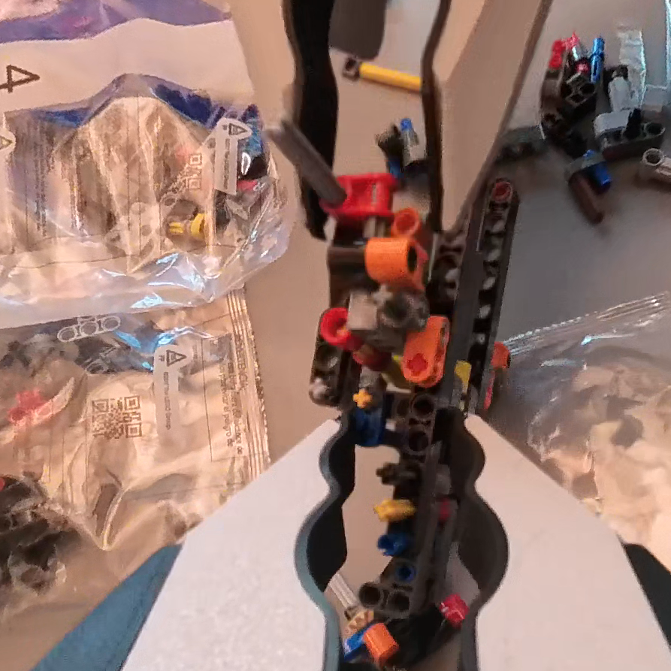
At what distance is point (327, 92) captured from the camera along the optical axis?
0.447 feet

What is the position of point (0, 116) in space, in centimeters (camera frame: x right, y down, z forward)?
(-13.3, -8.0, 29.5)

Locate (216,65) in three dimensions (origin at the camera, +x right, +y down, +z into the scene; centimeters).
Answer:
(-4.7, -10.6, 30.3)

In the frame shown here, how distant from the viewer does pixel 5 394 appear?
0.24 meters

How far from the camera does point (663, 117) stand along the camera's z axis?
23.9 cm

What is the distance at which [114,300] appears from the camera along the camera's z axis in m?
0.25

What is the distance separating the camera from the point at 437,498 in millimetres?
135

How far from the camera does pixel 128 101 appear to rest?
288mm

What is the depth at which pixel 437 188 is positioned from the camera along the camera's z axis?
0.12m

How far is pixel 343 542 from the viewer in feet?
0.34

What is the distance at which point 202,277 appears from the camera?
25.1 cm
